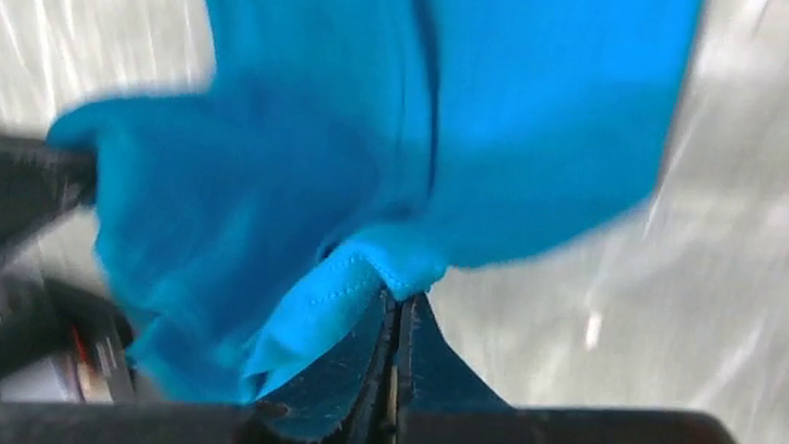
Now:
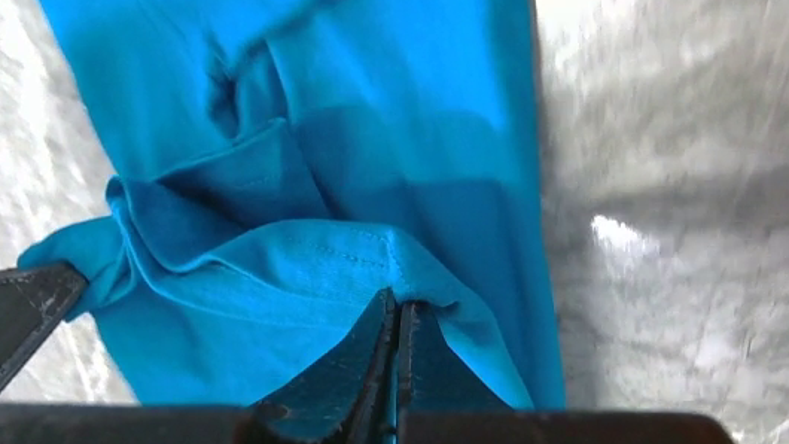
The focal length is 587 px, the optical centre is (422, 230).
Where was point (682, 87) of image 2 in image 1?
out of view
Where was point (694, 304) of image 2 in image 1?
out of view
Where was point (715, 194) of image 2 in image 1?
out of view
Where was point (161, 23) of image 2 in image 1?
out of view
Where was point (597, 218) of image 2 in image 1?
out of view
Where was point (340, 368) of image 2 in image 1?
on the gripper
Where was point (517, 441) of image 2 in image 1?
on the gripper
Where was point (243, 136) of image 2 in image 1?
out of view
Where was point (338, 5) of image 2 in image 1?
out of view
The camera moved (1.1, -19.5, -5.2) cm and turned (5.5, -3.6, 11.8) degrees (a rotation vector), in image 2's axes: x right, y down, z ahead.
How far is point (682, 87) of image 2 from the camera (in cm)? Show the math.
Match in image 1: out of view, so can't triangulate
Depth ≈ 14.4 cm
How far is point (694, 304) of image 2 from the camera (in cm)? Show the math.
Match in image 1: out of view, so can't triangulate
Depth ≈ 16.4 cm
